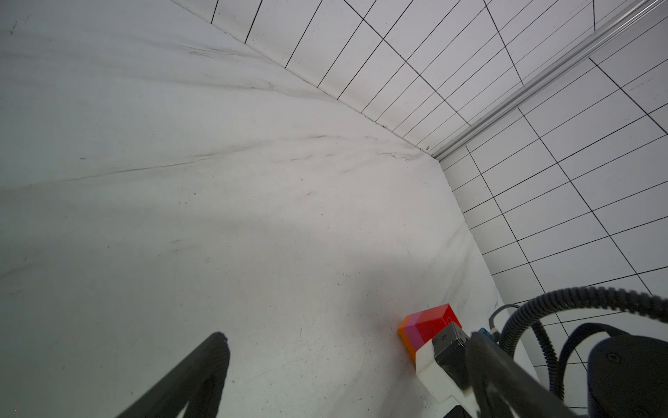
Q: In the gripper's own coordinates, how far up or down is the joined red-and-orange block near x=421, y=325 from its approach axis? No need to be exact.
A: 16 cm down.
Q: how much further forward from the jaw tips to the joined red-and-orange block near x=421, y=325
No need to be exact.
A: Approximately 13 cm.
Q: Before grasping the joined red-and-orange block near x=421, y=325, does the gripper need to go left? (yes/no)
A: No.
